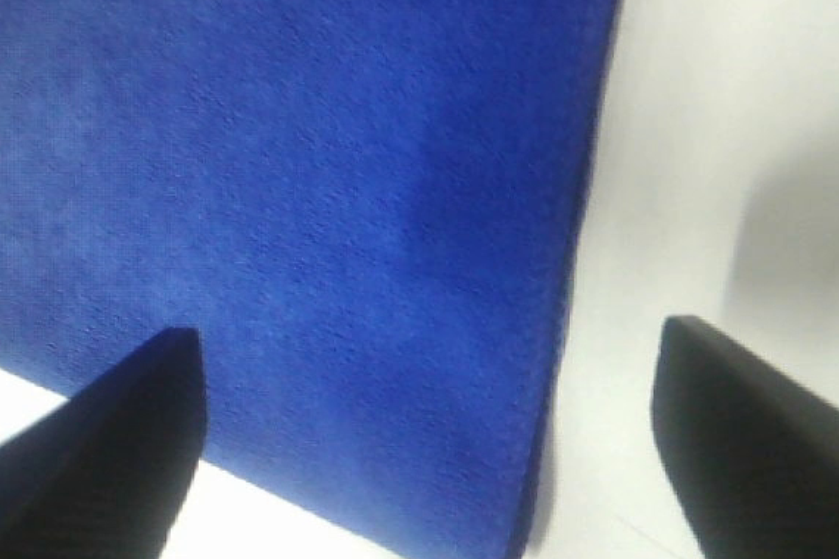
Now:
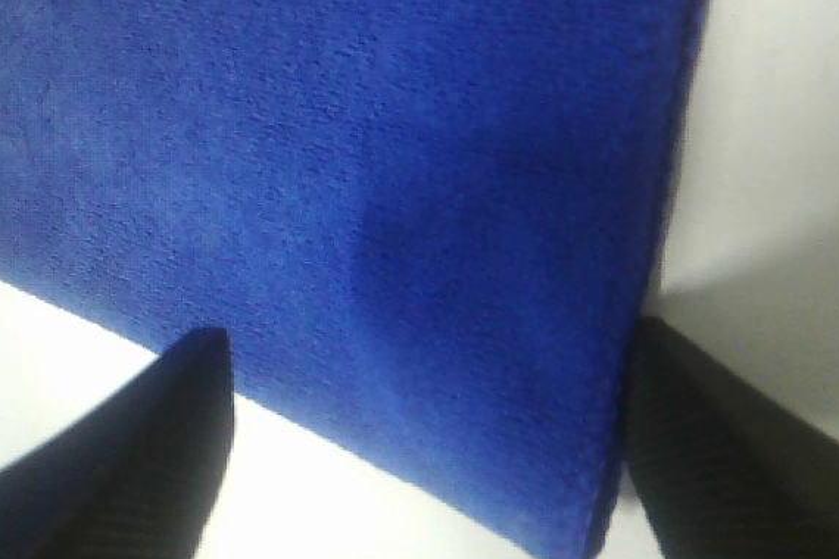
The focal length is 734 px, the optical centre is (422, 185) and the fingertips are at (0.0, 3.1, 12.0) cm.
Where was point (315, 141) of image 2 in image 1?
[301, 259]
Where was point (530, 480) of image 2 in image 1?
[460, 523]
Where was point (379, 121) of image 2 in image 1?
[354, 247]
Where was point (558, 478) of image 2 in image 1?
[481, 520]
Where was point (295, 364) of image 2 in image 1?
[266, 438]
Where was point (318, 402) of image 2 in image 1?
[285, 470]
